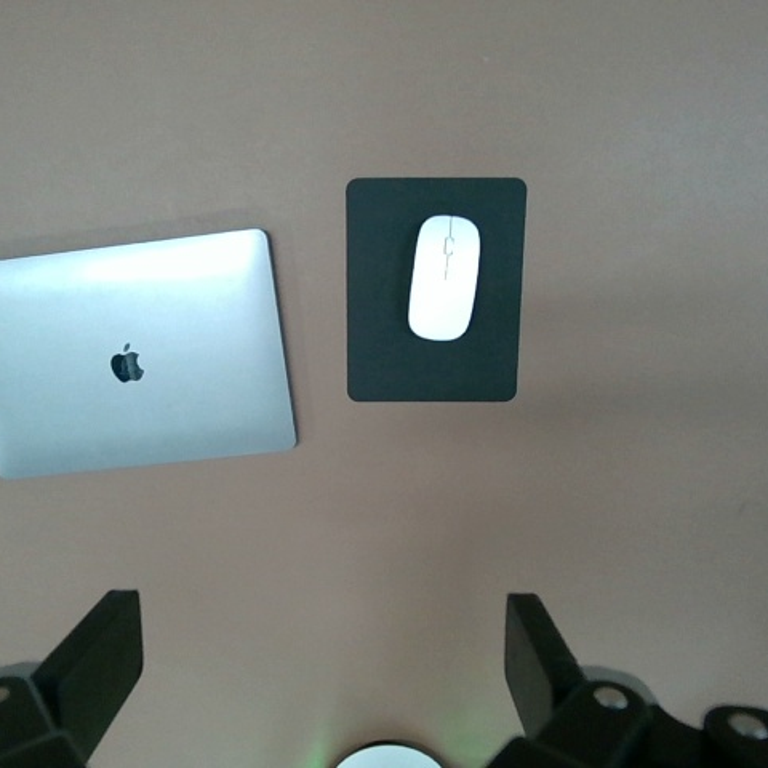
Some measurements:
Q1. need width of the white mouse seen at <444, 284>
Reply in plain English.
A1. It's about 2.2 in across.

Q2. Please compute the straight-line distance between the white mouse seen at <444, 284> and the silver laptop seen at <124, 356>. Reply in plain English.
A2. Approximately 12.2 in.

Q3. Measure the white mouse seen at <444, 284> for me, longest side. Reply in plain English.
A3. Roughly 4.3 in.

